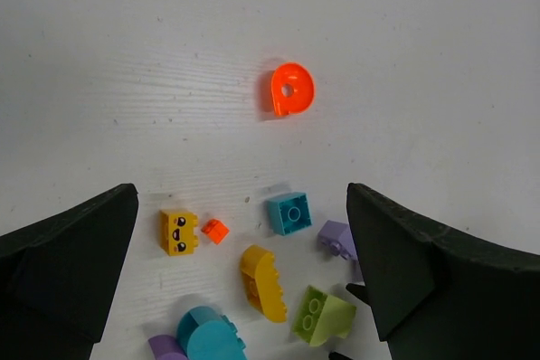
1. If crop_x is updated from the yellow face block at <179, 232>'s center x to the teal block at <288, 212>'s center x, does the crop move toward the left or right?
right
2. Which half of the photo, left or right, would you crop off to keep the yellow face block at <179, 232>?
right
